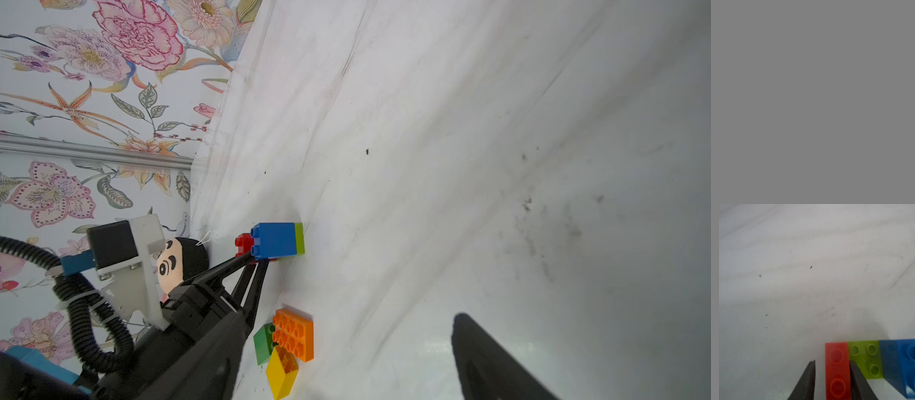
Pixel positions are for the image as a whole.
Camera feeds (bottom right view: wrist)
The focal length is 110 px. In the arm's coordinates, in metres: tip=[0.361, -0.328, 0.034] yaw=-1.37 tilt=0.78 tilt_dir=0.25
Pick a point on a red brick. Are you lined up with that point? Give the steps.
Red brick: at (836, 371)
Where the gripper would land if it went straight down: (832, 368)
Offset right in the picture ≈ 0.004 m
Offset up in the picture ≈ 0.002 m
Picture right, in the arm's axes = (cos(yaw), sin(yaw)) = (cos(-1.37), sin(-1.37)) = (0.199, -0.980)
Picture up, in the arm's axes = (-sin(yaw), cos(yaw)) = (0.980, 0.199)
Move = offset right · picture right + offset up · picture up = 0.004 · (0.199, -0.980) + 0.002 · (0.980, 0.199) = (0.003, -0.004) m
Target = tip + move = (0.361, -0.328) + (0.003, -0.004) = (0.364, -0.332) m
Length of the move = √(0.003² + (-0.004)²) = 0.005 m
Lined up (within 0.02 m)? 0.005 < 0.02, so yes
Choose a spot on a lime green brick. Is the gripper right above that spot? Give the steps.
Lime green brick: at (865, 359)
Where the gripper would land if it went straight down: (832, 368)
Offset right in the picture ≈ 0.029 m
Offset up in the picture ≈ 0.005 m
Picture right, in the arm's axes = (cos(yaw), sin(yaw)) = (cos(-1.37), sin(-1.37)) = (0.199, -0.980)
Picture up, in the arm's axes = (-sin(yaw), cos(yaw)) = (0.980, 0.199)
Move = offset right · picture right + offset up · picture up = 0.029 · (0.199, -0.980) + 0.005 · (0.980, 0.199) = (0.011, -0.027) m
Target = tip + move = (0.361, -0.328) + (0.011, -0.027) = (0.372, -0.355) m
Length of the move = √(0.011² + (-0.027)²) = 0.029 m
Lined up (within 0.02 m)? 0.029 ≥ 0.02, so no
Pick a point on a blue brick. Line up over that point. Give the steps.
Blue brick: at (912, 368)
Where the gripper would land if it went straight down: (832, 368)
Offset right in the picture ≈ 0.049 m
Offset up in the picture ≈ 0.005 m
Picture right, in the arm's axes = (cos(yaw), sin(yaw)) = (cos(-1.37), sin(-1.37)) = (0.199, -0.980)
Picture up, in the arm's axes = (-sin(yaw), cos(yaw)) = (0.980, 0.199)
Move = offset right · picture right + offset up · picture up = 0.049 · (0.199, -0.980) + 0.005 · (0.980, 0.199) = (0.015, -0.047) m
Target = tip + move = (0.361, -0.328) + (0.015, -0.047) = (0.376, -0.375) m
Length of the move = √(0.015² + (-0.047)²) = 0.049 m
Lined up before moving (within 0.02 m)? 0.049 ≥ 0.02, so no
